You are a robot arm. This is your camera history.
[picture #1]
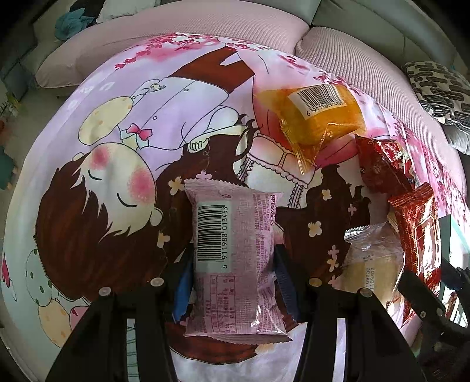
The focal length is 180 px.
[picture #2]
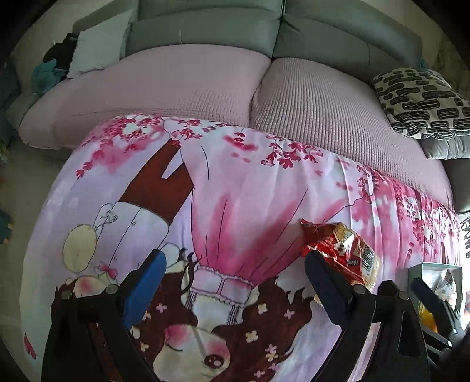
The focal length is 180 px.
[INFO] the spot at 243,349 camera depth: 13.4 centimeters
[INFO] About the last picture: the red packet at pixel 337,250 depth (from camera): 13.9 centimeters
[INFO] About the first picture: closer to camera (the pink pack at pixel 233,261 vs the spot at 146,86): the pink pack at pixel 233,261
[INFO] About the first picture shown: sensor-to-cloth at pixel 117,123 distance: 13.3 centimeters
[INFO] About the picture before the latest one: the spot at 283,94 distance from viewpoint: 12.2 centimeters
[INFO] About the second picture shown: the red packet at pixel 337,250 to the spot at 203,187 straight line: 15.8 centimeters
